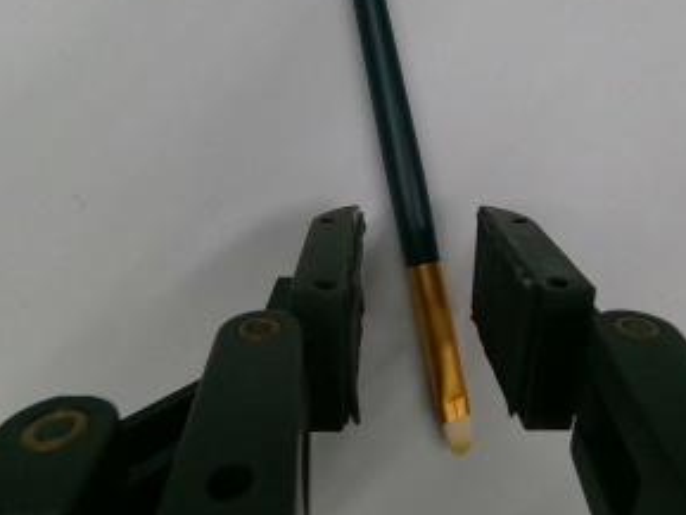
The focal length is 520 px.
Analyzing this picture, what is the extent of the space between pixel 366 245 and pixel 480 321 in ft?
0.098

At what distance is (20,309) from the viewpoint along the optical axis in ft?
0.377

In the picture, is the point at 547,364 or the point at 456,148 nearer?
the point at 547,364

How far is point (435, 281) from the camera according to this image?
0.360 ft

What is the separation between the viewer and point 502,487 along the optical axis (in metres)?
0.119

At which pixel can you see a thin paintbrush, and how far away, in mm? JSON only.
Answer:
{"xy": [392, 110], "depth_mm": 110}

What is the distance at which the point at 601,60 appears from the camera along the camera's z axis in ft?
0.378

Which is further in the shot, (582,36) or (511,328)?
(582,36)

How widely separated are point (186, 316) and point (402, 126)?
0.062m

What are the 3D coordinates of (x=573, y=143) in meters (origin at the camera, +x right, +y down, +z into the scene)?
(0.054, -0.027, 0.116)

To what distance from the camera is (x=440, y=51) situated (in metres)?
0.114

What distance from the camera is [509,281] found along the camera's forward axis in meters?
0.080

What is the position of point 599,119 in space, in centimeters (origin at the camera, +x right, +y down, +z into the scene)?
(6.0, -3.2, 11.6)

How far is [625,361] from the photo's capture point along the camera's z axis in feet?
0.202

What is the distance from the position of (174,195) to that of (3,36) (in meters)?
0.048

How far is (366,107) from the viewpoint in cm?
11.5
